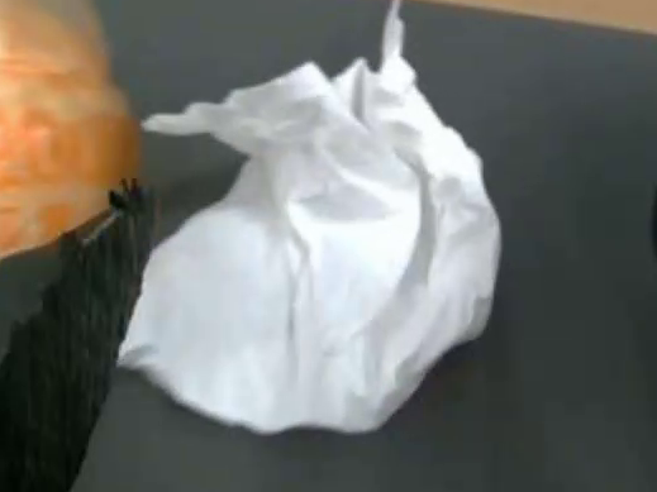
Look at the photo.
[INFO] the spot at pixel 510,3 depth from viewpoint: 0.278m
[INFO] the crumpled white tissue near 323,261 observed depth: 0.176m
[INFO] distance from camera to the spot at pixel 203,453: 0.165m
